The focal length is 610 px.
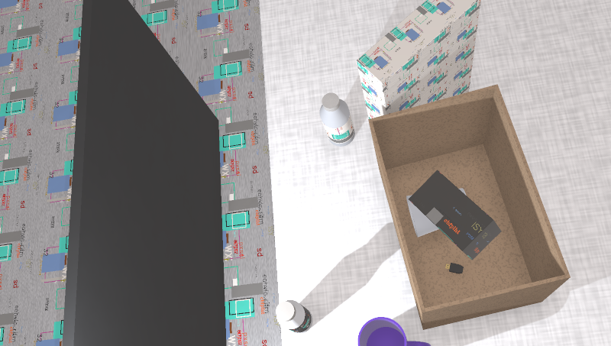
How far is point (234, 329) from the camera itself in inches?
68.22

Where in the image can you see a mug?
(386, 341)

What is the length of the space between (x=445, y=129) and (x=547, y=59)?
0.974ft

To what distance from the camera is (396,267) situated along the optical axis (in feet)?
3.488

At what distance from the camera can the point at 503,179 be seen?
3.334ft

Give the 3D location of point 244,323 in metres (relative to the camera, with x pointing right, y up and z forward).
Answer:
(-0.176, -0.431, 1.734)

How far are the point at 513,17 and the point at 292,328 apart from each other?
0.732 metres

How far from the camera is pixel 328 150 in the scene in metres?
1.165

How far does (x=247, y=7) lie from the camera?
6.950ft

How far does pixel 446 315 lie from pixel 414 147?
0.992 ft

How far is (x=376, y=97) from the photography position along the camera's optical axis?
3.064 feet

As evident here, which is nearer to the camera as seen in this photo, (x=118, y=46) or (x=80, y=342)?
(x=80, y=342)

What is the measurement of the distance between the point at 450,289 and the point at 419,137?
0.264m

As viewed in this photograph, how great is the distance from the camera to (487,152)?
3.573 feet

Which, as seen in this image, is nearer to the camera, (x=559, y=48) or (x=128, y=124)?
(x=559, y=48)

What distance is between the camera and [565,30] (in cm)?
115.9

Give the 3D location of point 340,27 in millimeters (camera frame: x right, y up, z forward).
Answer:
(72, 301, 1256)

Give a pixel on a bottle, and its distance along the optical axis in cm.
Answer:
(294, 316), 95.7 cm

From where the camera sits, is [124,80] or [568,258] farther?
[124,80]

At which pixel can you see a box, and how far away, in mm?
(455, 215), 909 mm
